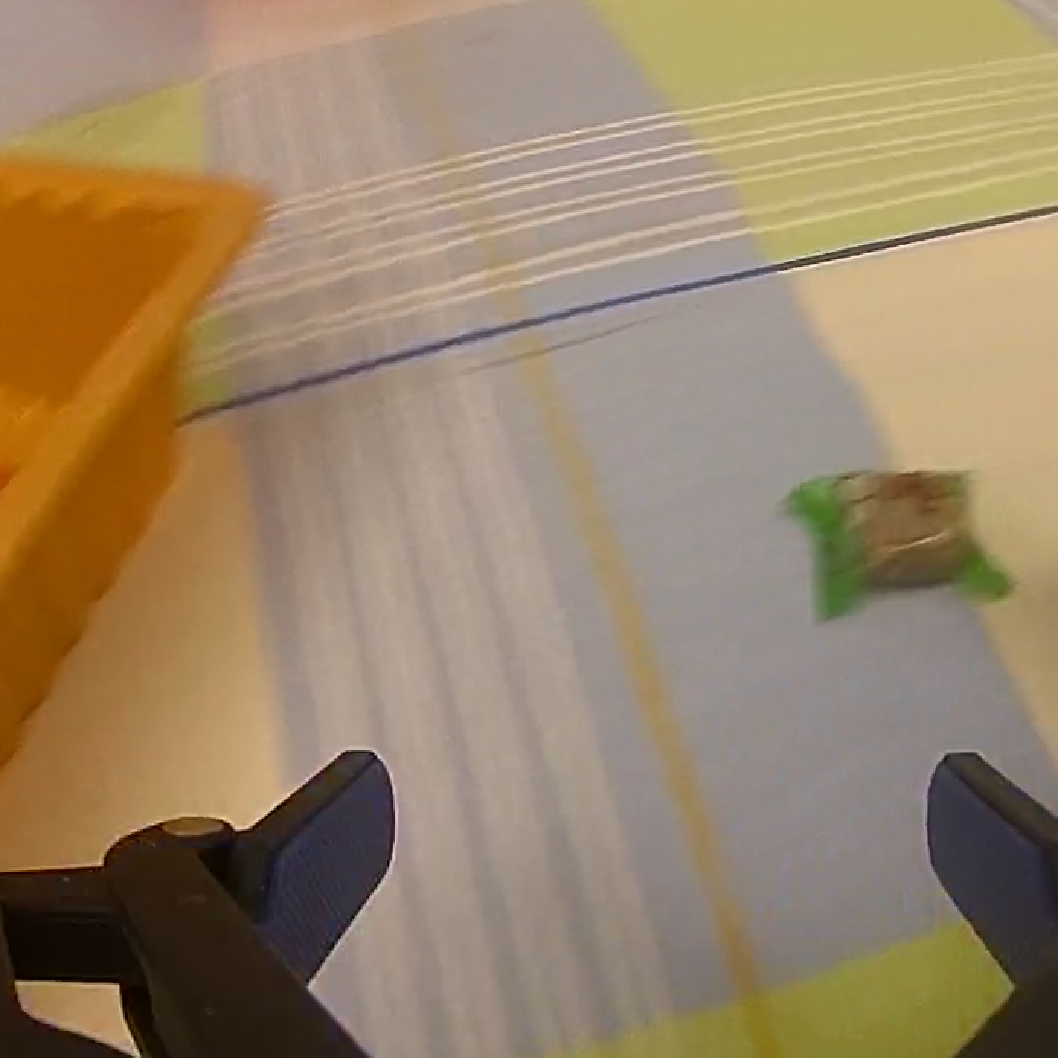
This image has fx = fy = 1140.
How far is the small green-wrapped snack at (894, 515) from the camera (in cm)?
24.3
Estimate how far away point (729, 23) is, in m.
0.39
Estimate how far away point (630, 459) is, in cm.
26.2
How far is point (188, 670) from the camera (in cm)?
22.9
